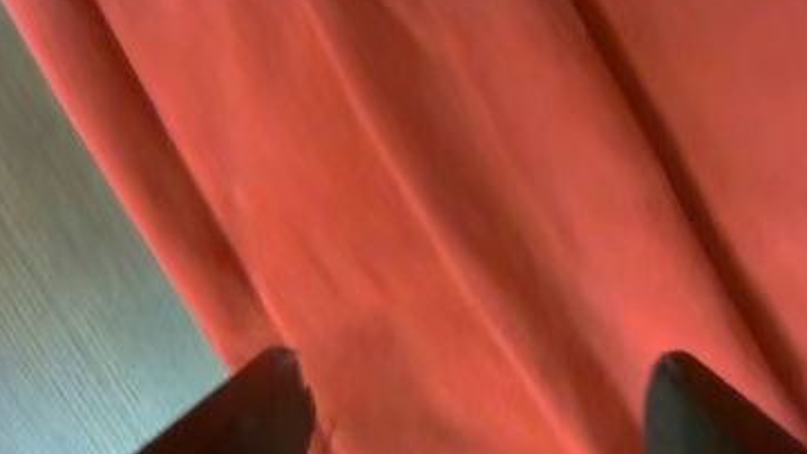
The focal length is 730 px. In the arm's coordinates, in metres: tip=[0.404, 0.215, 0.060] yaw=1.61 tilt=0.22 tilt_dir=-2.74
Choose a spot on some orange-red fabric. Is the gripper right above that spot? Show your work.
Orange-red fabric: pixel (602, 43)
Going straight down, the gripper lands at: (499, 207)
Error right in the picture ≈ 0.021 m
Error up in the picture ≈ 0.036 m
Picture right, in the arm's axes = (cos(yaw), sin(yaw)) = (cos(1.61), sin(1.61)) = (-0.039, 0.999)
Picture up, in the arm's axes = (-sin(yaw), cos(yaw)) = (-0.999, -0.039)
Move = error right × picture right + error up × picture up = 0.021 × (-0.039, 0.999) + 0.036 × (-0.999, -0.039) = (-0.037, 0.020) m
Target = tip + move = (0.404, 0.215) + (-0.037, 0.020) = (0.367, 0.235) m
Length of the move = √((-0.037)² + 0.020²) = 0.042 m
Lined up (within 0.02 m)? 0.042 ≥ 0.02, so no
